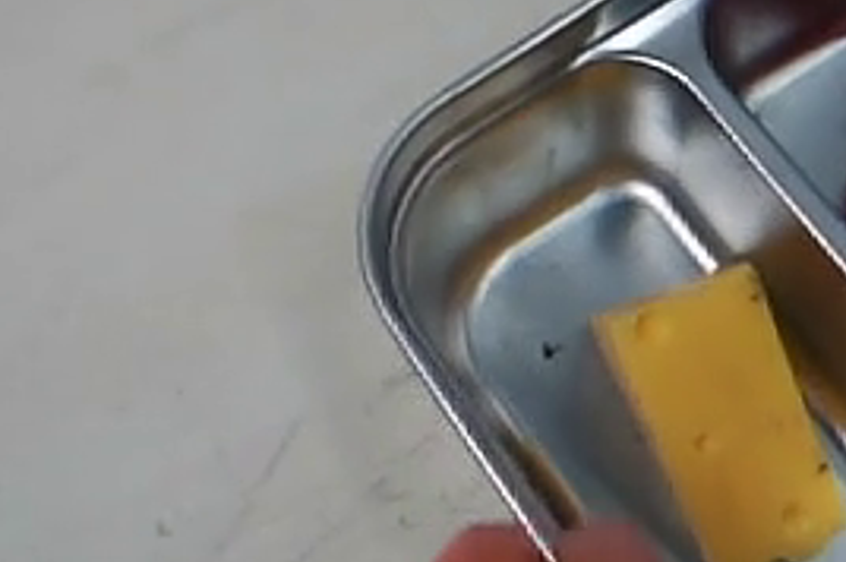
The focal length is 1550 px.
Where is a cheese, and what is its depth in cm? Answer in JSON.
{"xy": [696, 352], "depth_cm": 32.8}
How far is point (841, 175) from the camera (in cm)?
38.1
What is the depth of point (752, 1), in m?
0.366
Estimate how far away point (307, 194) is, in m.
0.391
